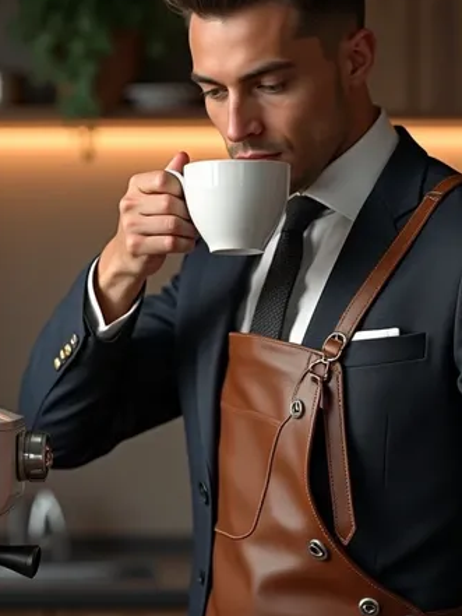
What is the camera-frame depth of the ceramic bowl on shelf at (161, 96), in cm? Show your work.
Opposite edges: (125, 96), (198, 96)
Real span across the line of sight ≈ 16.4 cm
Apparent span = 198 − 125 = 73 px
Focal length ≈ 1620 px
Depth = focal length × real span / apparent span = 1620 × 16.4 / 73 = 363.9 cm
